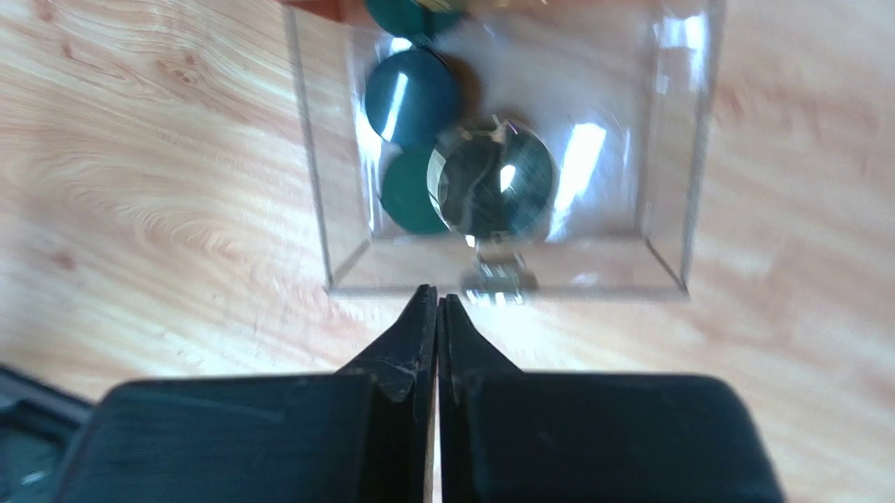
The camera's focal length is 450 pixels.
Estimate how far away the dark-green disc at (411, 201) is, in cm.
24.1
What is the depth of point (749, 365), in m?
0.260
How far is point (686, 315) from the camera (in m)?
0.257
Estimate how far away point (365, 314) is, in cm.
28.8
